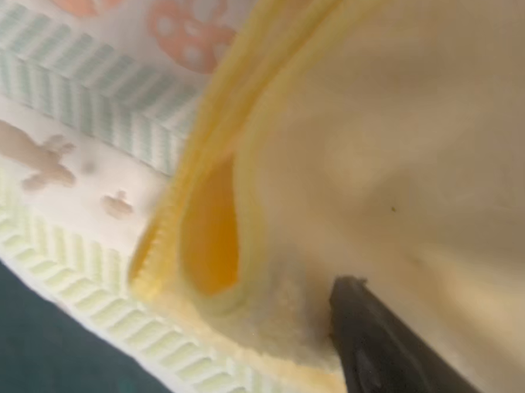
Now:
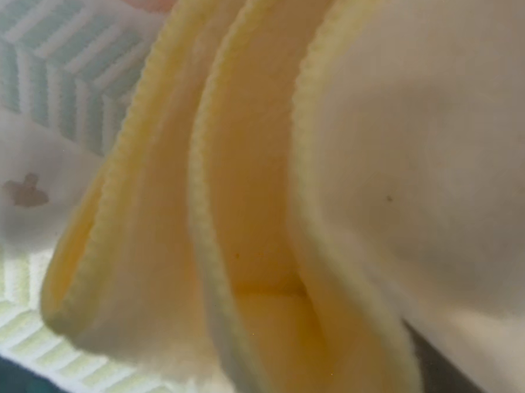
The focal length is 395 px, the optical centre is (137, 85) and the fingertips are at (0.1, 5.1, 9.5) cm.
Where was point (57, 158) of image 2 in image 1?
[138, 178]
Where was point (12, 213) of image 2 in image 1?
[107, 219]
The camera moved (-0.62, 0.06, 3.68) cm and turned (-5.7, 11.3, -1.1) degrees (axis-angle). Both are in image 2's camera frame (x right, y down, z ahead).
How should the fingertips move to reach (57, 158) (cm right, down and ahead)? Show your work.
Match in image 1: (138, 178)
Lens distortion: small, but non-square pixels can throw off triangulation
Depth ≈ 10.9 cm
Right of the camera = (x - centre x) · depth / focal length = (57 - 137) · 10.9 / 395 = -2.2 cm
Down from the camera = (y - centre y) · depth / focal length = (158 - 85) · 10.9 / 395 = 2.0 cm
Offset = (right, down, depth) - fingertips = (-2.2, 2.0, 10.9) - (0.1, 5.1, 9.5) = (-2.3, -3.1, 1.4) cm
Between the fingers? no
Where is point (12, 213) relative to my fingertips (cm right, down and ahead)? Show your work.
Match in image 1: (107, 219)
Lens distortion: small, but non-square pixels can throw off triangulation
Depth ≈ 11.4 cm
Right of the camera ≈ -3.6 cm
Down from the camera ≈ 3.5 cm
Offset = (right, down, depth) - fingertips = (-3.6, 3.5, 11.4) - (0.1, 5.1, 9.5) = (-3.7, -1.6, 1.9) cm
Between the fingers? no
